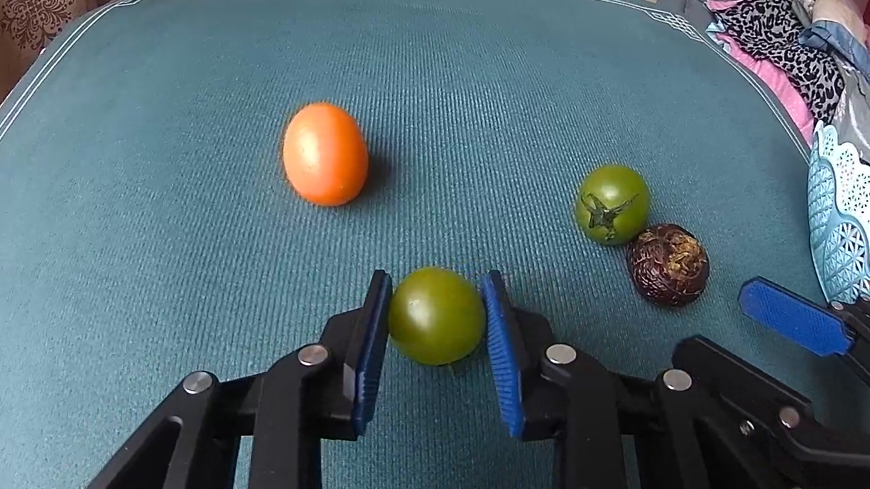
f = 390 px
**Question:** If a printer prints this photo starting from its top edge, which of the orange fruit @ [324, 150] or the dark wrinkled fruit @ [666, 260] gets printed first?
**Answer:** the orange fruit

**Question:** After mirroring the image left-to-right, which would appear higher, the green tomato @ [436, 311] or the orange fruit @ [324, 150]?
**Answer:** the orange fruit

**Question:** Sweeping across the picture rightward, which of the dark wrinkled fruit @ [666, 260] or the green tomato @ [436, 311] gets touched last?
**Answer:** the dark wrinkled fruit

